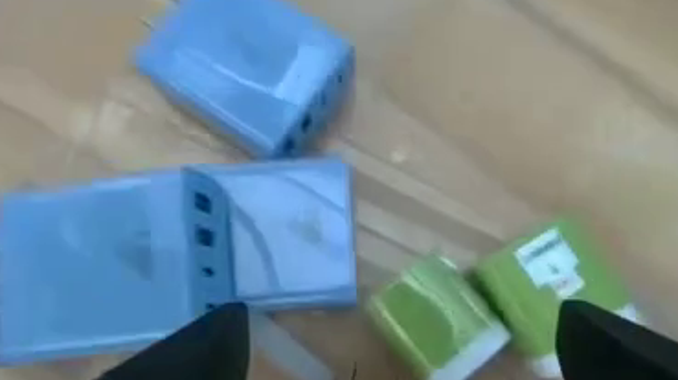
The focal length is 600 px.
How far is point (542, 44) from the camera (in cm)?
21.8
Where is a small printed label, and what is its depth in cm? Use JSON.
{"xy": [546, 256], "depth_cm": 16.7}
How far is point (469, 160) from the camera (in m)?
0.212
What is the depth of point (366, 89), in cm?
21.8
